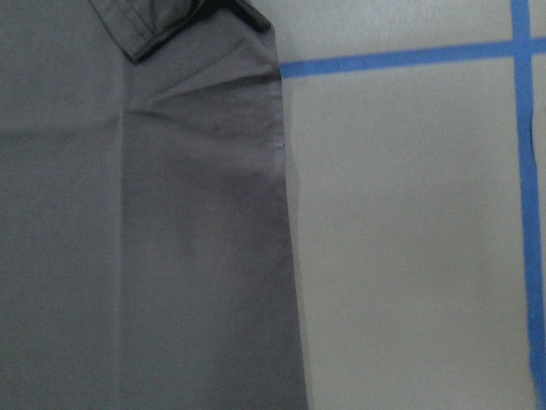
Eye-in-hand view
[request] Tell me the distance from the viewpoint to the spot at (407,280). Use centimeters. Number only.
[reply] 24.8
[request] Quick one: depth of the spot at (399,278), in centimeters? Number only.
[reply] 24.8
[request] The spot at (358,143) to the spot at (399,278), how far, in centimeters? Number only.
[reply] 8.9
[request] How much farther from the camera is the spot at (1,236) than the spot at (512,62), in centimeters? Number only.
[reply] 4.6
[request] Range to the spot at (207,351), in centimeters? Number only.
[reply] 26.2
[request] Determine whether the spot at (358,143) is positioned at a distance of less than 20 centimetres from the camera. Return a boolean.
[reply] False
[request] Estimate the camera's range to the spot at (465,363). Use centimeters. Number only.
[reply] 24.4
